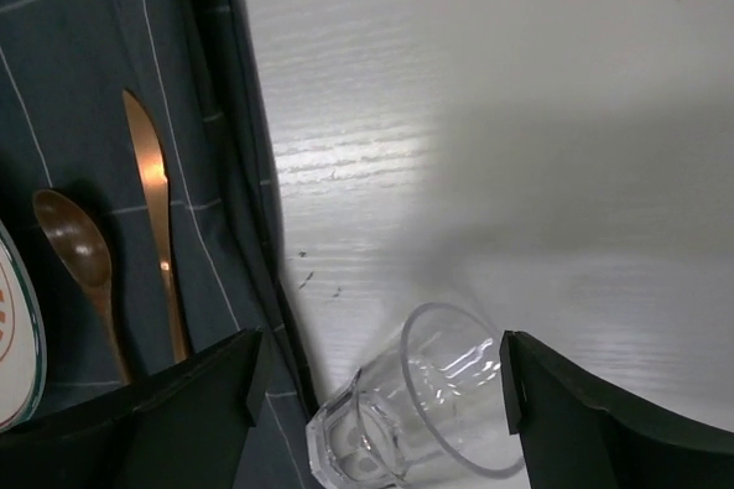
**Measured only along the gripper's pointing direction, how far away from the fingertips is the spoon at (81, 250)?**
6.8 cm.

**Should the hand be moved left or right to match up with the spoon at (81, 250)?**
Left.

